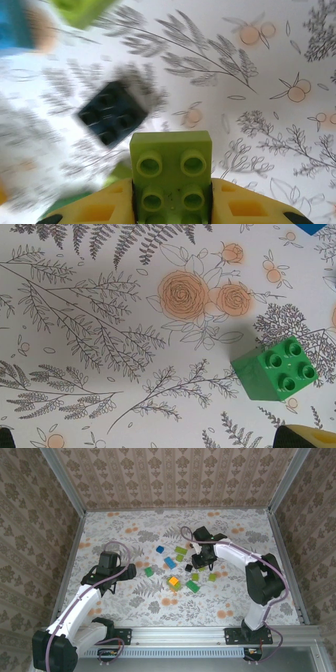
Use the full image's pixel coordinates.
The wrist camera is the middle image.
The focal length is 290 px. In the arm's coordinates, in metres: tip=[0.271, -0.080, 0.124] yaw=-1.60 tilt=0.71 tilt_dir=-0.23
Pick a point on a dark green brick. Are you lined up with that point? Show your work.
Dark green brick: pixel (275, 370)
Where the gripper would land, going straight down: (117, 421)
Gap right in the picture ≈ 0.095 m
Gap up in the picture ≈ 0.031 m
Picture right, in the arm's axes = (cos(yaw), sin(yaw)) = (cos(-1.60), sin(-1.60)) = (-0.029, -1.000)
Picture up, in the arm's axes = (-sin(yaw), cos(yaw)) = (1.000, -0.029)
Move = gap right * picture right + gap up * picture up = 0.095 * (-0.029, -1.000) + 0.031 * (1.000, -0.029) = (0.028, -0.096) m
Target = tip + move = (0.271, -0.080) + (0.028, -0.096) = (0.299, -0.176) m
Distance to move = sqrt(0.028^2 + (-0.096)^2) = 0.100 m
Lined up (within 0.02 m)? 0.100 >= 0.02, so no
